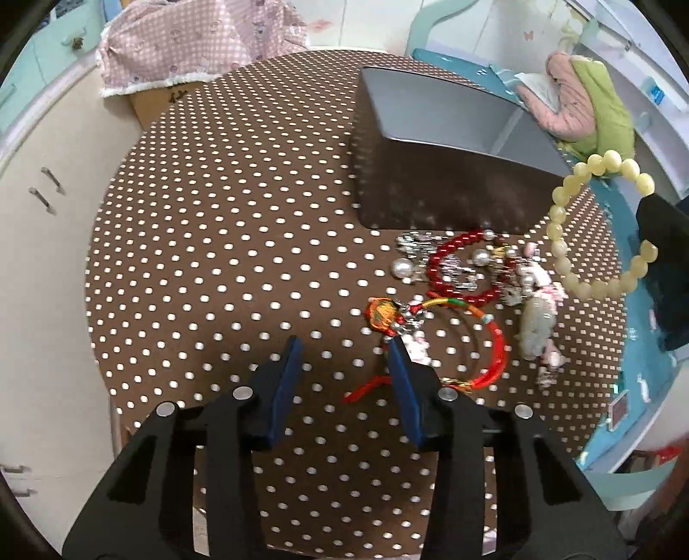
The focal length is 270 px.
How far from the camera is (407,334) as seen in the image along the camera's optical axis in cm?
13.4

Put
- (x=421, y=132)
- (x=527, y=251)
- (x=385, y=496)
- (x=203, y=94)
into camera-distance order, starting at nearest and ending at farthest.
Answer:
1. (x=385, y=496)
2. (x=527, y=251)
3. (x=421, y=132)
4. (x=203, y=94)

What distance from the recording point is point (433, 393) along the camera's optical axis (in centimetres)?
7.6

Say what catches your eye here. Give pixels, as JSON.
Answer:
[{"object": "red cord bracelet", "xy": [482, 340]}]

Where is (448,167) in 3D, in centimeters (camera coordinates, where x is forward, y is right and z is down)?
(11.4, 5.1, -5.4)

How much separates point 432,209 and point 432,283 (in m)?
0.043

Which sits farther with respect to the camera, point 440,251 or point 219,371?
point 440,251

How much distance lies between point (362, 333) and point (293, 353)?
0.140ft

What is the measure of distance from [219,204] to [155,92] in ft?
3.091

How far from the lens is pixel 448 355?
0.440ft

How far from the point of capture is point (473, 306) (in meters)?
0.143

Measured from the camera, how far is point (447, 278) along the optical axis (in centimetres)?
15.3

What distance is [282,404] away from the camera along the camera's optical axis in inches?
3.23

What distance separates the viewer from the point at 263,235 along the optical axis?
154mm

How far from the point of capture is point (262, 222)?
0.158m

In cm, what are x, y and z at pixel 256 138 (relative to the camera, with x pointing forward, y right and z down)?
(19.2, -7.4, -11.8)

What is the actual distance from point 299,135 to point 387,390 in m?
0.198

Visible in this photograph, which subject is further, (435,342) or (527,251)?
(527,251)
